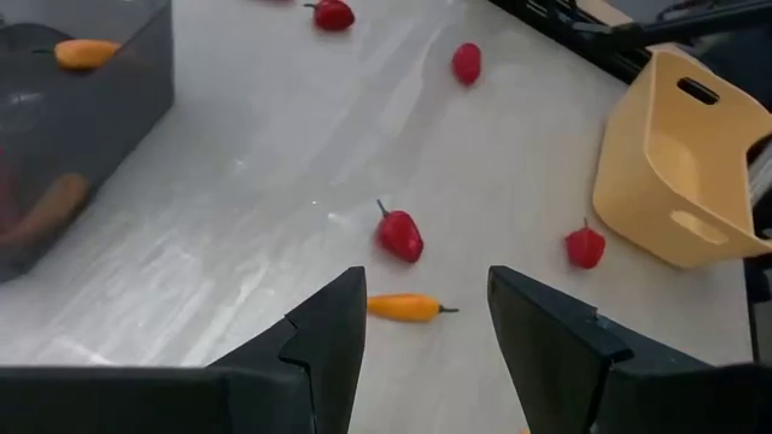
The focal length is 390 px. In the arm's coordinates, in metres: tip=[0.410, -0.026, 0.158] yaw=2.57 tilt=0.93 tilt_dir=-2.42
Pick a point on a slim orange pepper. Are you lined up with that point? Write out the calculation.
Slim orange pepper: pixel (403, 309)
Going straight down, the gripper lands at: (318, 375)
Offset right in the picture ≈ 0.050 m
Offset up in the picture ≈ 0.042 m
Picture right, in the arm's axes = (cos(yaw), sin(yaw)) = (cos(2.57), sin(2.57)) = (-0.841, 0.541)
Picture up, in the arm's axes = (-sin(yaw), cos(yaw)) = (-0.541, -0.841)
Move = offset right * picture right + offset up * picture up = 0.050 * (-0.841, 0.541) + 0.042 * (-0.541, -0.841) = (-0.065, -0.008) m
New position = tip + move = (0.410, -0.026) + (-0.065, -0.008) = (0.345, -0.034) m
Length of the move = sqrt((-0.065)^2 + (-0.008)^2) = 0.065 m
Lined up (within 0.02 m)? 0.065 >= 0.02, so no
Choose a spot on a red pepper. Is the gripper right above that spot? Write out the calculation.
Red pepper: pixel (401, 232)
Going straight down, the gripper lands at: (318, 375)
Offset right in the picture ≈ 0.045 m
Offset up in the picture ≈ 0.093 m
Picture right, in the arm's axes = (cos(yaw), sin(yaw)) = (cos(2.57), sin(2.57)) = (-0.841, 0.541)
Picture up, in the arm's axes = (-sin(yaw), cos(yaw)) = (-0.541, -0.841)
Move = offset right * picture right + offset up * picture up = 0.045 * (-0.841, 0.541) + 0.093 * (-0.541, -0.841) = (-0.088, -0.054) m
New position = tip + move = (0.410, -0.026) + (-0.088, -0.054) = (0.322, -0.080) m
Length of the move = sqrt((-0.088)^2 + (-0.054)^2) = 0.103 m
Lined up (within 0.02 m)? 0.103 >= 0.02, so no
